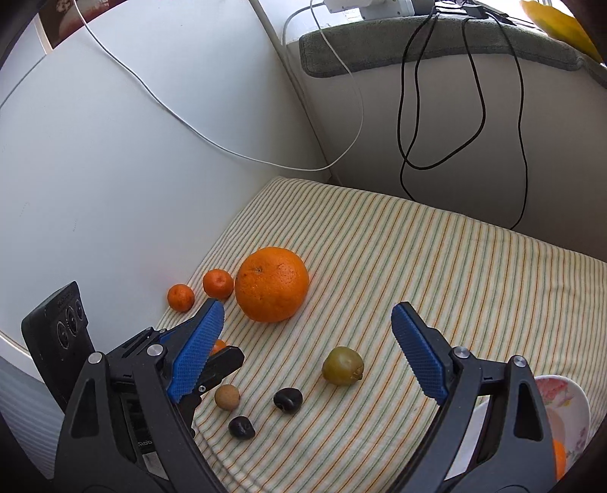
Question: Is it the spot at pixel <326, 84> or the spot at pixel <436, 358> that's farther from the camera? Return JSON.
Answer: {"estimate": "spot at pixel <326, 84>"}

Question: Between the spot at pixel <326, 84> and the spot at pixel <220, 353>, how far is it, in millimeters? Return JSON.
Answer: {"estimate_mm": 389}

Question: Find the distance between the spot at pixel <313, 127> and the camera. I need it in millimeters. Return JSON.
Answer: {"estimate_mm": 426}

